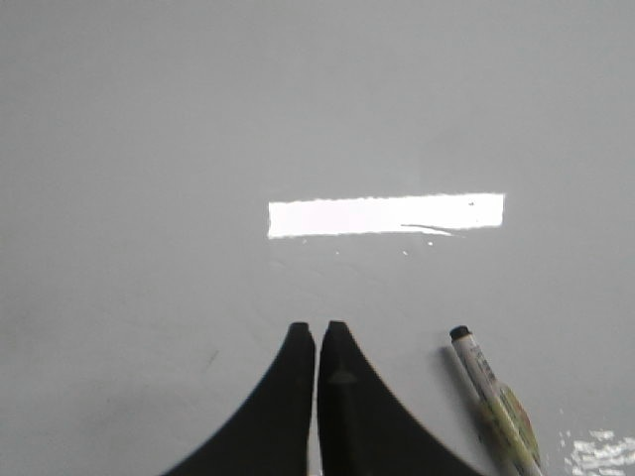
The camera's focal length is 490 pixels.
- left-right and up-down from the gripper's centerline to the marker (inches): right by 4.8, then down by 6.0
- axial distance tip to the marker (inches): 6.1
